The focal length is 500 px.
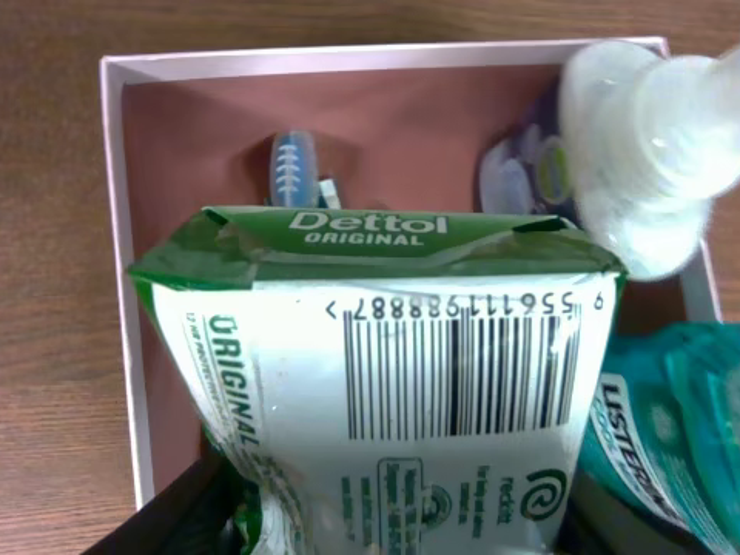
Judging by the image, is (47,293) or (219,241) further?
(47,293)

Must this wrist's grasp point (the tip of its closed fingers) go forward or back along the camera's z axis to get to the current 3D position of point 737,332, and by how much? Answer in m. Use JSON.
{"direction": "forward", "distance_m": 0.038}

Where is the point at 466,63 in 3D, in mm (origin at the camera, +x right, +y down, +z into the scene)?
(34, -75, 175)

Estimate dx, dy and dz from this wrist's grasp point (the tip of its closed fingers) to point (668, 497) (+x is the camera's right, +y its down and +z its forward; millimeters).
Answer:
(90, 34, 55)

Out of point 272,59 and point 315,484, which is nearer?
point 315,484

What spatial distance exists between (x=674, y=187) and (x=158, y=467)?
0.563ft

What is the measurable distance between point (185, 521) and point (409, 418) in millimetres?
32

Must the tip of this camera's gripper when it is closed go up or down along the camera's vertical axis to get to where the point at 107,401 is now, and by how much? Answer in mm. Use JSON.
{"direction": "down", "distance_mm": 21}

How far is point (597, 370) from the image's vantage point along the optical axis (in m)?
0.061

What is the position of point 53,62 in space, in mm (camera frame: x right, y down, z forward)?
(-148, -101, 238)

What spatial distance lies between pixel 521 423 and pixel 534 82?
0.168m

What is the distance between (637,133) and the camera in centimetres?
13.9

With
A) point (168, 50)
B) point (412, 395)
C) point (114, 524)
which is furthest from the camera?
point (168, 50)

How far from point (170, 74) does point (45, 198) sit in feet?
0.376

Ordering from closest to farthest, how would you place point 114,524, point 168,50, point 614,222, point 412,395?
point 412,395 → point 614,222 → point 114,524 → point 168,50

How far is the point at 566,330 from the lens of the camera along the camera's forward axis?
0.059 m

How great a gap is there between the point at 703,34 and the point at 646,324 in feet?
0.693

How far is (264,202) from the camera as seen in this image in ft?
0.792

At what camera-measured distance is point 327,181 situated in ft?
0.796

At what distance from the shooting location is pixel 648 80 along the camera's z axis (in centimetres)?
13.9

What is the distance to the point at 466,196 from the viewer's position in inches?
9.99

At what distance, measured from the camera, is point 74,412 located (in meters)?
0.222

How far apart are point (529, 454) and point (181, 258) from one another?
0.168 feet

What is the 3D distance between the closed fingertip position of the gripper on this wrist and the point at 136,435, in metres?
0.082

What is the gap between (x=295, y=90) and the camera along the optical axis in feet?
0.584

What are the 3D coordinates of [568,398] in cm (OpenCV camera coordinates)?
(2.5, 1.5, 6.2)

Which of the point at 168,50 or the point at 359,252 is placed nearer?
the point at 359,252
